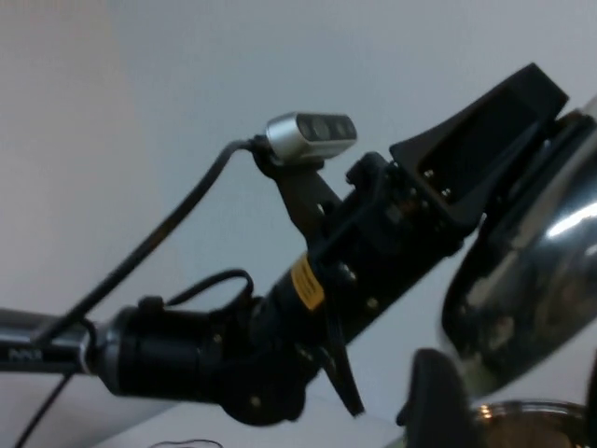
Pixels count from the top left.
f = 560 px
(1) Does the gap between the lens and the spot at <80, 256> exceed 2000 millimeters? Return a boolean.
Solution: false
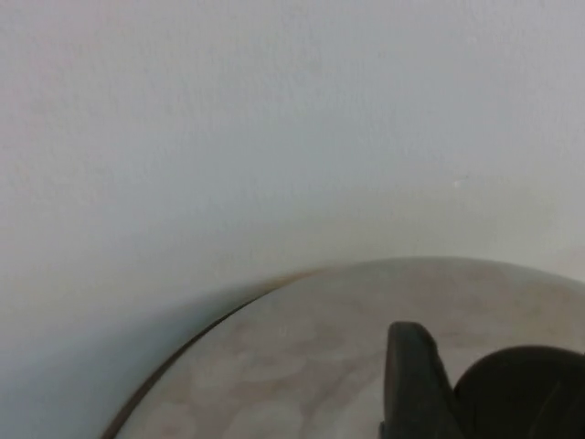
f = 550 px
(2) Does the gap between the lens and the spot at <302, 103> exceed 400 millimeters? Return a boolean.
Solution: false
